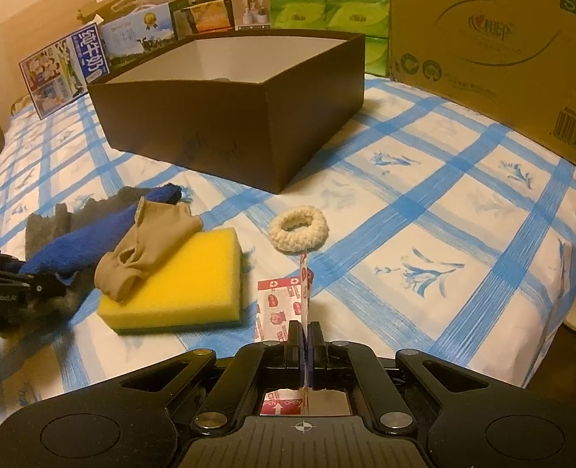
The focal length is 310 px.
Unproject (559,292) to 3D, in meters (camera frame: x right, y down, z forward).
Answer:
(0.248, 0.049, 0.207)

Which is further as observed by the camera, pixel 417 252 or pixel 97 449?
pixel 417 252

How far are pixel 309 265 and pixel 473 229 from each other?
6.14 inches

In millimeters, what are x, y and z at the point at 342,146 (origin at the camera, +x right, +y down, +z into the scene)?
(64, -105, 367)

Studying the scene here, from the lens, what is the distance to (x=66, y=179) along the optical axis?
1.345 feet

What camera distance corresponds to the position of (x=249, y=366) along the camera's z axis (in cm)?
8.0

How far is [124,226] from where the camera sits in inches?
10.34

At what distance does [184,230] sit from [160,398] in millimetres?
189

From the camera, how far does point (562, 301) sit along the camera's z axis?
0.23m

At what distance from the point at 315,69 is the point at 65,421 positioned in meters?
0.33

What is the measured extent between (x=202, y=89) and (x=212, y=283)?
17.9cm

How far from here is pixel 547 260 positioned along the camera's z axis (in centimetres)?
21.7

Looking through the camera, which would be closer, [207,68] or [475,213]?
[475,213]

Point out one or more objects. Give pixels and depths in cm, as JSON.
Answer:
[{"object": "red-and-white packet", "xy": [281, 303], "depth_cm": 16.9}]

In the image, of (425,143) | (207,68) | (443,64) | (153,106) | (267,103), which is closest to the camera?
(267,103)

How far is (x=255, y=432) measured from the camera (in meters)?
0.05

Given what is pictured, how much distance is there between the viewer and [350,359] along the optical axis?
8.5 cm

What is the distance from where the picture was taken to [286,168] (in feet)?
1.02
